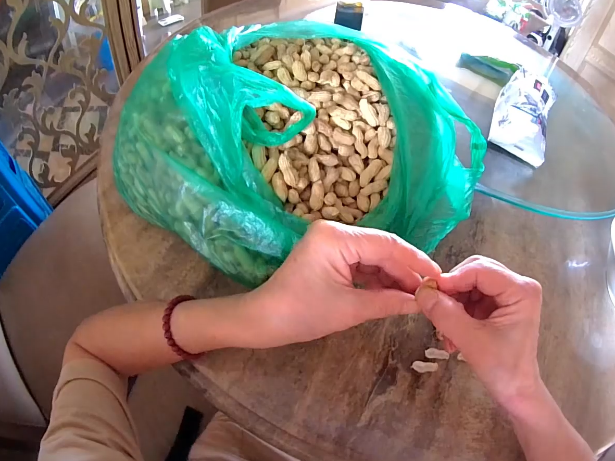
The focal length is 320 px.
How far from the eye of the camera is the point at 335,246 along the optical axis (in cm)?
18.4

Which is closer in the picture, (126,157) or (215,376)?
(215,376)

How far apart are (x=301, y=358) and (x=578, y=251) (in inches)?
15.79

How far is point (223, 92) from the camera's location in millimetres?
230

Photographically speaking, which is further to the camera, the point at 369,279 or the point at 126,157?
the point at 126,157

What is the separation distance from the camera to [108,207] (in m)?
0.35

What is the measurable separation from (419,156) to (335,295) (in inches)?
6.57

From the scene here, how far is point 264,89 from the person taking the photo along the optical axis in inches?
8.77

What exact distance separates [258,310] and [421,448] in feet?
0.62

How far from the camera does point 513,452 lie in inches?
7.97

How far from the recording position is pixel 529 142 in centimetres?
34.2

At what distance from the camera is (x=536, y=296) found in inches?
6.45

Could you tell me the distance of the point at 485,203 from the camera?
375mm

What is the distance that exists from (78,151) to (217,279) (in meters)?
1.33

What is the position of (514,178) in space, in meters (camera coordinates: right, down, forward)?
(0.301, -0.079, 0.394)

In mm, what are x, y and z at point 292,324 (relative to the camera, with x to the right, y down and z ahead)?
(-10, 57, 193)

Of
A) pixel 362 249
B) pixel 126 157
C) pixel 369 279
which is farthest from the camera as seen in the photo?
pixel 126 157

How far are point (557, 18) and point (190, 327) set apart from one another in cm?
247.4

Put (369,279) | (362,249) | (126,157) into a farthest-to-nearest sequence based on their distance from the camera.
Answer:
(126,157) → (369,279) → (362,249)

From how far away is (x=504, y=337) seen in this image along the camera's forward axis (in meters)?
0.17

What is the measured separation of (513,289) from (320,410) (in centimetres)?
18.4

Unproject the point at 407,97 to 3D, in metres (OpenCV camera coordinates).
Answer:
(0.096, -0.135, 0.291)
